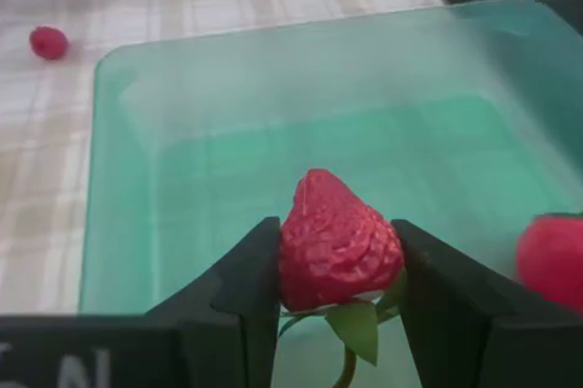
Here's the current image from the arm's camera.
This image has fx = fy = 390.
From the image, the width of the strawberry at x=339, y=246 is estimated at 2.6 cm.
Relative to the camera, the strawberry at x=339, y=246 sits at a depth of 8.6 cm.
